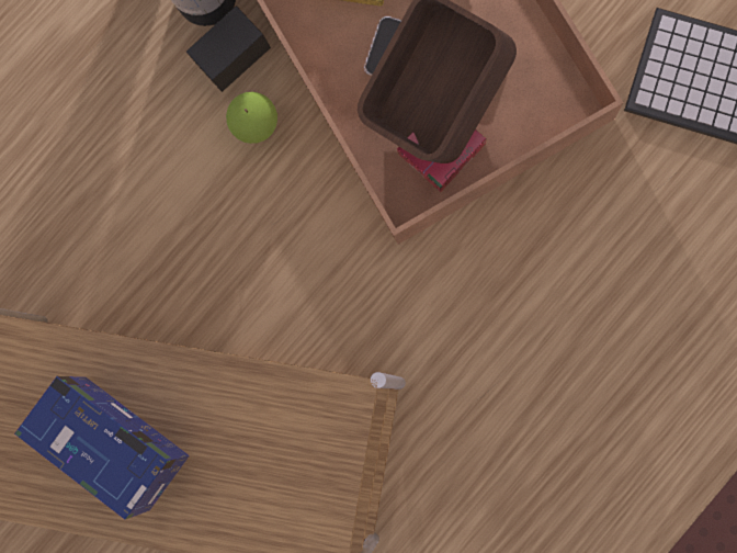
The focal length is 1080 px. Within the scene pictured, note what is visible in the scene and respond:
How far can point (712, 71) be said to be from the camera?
127.2 centimetres

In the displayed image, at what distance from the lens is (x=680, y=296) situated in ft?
4.139

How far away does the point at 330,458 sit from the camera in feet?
3.197

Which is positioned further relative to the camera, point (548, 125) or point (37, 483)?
point (548, 125)

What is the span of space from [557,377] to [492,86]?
34.7 centimetres

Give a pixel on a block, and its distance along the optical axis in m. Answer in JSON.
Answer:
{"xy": [228, 48], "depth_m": 1.289}

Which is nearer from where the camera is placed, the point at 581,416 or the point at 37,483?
the point at 37,483

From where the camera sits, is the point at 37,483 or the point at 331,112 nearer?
the point at 37,483

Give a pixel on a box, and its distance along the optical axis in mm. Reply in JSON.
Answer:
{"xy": [101, 446], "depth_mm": 920}

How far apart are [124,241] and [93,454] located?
18.05 inches

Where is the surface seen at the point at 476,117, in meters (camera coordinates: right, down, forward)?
(0.123, -0.181, 1.232)

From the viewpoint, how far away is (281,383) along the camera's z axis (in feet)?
3.234

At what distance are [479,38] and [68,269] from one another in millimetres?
569

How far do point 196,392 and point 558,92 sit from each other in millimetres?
591

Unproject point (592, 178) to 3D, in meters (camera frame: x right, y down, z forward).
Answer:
(0.268, -0.117, 1.286)

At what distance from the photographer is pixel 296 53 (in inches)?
52.47

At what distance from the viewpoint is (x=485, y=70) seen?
1.181 metres

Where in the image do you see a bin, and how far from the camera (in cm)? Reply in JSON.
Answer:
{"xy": [437, 79], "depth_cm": 126.5}

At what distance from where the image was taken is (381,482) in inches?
49.38

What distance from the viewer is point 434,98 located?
1267 millimetres
